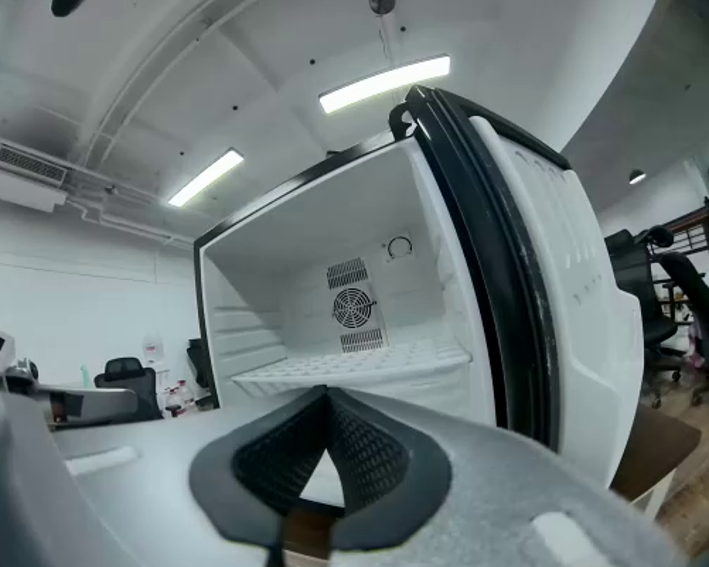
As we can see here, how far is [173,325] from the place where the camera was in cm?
246.8

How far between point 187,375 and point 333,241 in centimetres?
351.3

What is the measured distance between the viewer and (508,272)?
0.429 ft

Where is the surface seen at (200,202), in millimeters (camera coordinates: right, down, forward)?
(-2421, -1304, 2759)

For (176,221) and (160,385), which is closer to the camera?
(160,385)

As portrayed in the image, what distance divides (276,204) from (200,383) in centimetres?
360.5

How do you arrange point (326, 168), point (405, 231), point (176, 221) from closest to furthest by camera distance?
1. point (326, 168)
2. point (405, 231)
3. point (176, 221)

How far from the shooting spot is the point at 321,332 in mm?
433

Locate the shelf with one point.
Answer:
[347,362]

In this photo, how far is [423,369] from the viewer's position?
0.691ft

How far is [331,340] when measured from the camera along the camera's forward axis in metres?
0.426

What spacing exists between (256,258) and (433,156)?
326 mm

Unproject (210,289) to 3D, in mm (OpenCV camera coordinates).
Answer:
(-237, 10, 305)

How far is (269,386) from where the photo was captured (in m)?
0.281

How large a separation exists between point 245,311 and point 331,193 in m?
0.265

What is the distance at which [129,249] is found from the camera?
6.569 feet

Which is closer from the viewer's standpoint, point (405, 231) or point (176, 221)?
point (405, 231)

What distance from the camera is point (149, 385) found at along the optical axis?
3.626 feet
